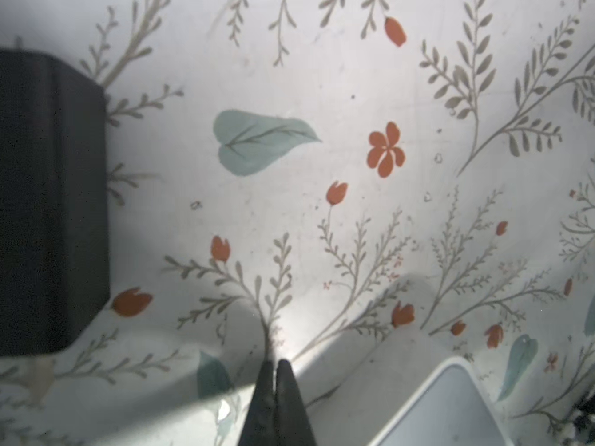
What's the distance from my viewpoint to the spot at <153, 355>, in mm? Roughly is fine. approx. 87 mm
Tell me the distance from the viewpoint to the spot at <283, 306>. Use mm. Roughly is fine. approx. 101 mm
How much distance separates the camera from the spot at <537, 33>, in mm? Roughly is fine. approx. 127 mm
